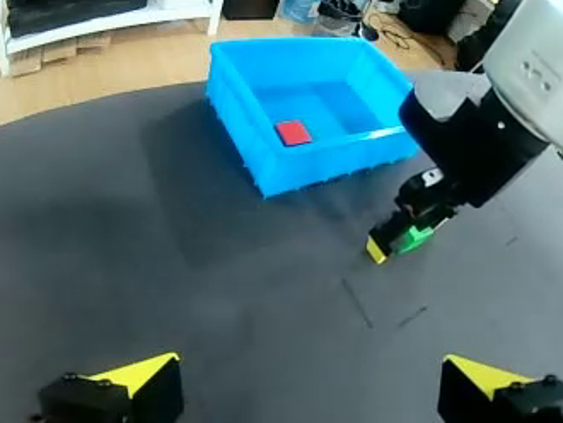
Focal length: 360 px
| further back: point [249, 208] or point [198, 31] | point [198, 31] |
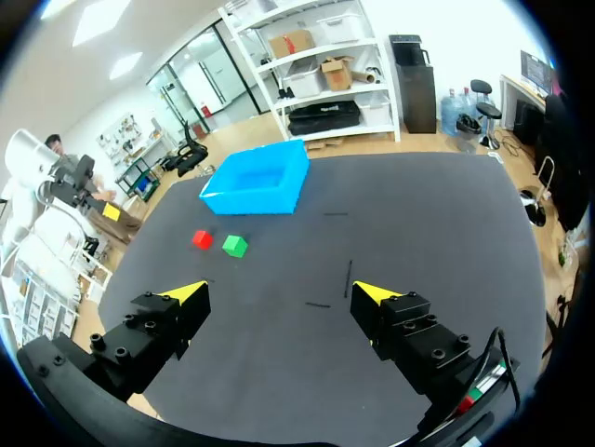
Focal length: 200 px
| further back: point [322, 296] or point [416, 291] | point [322, 296] |
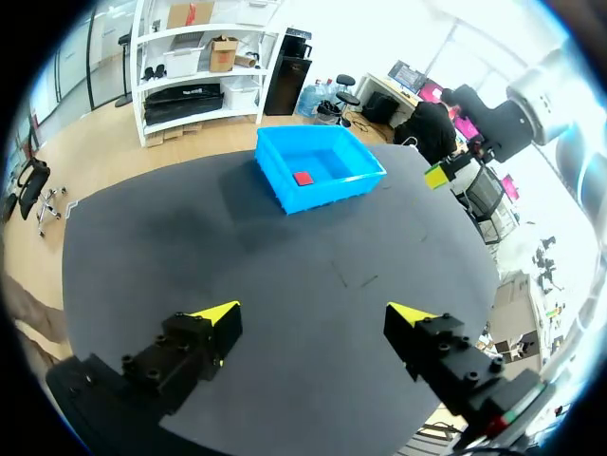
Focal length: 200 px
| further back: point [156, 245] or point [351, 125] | point [351, 125] |
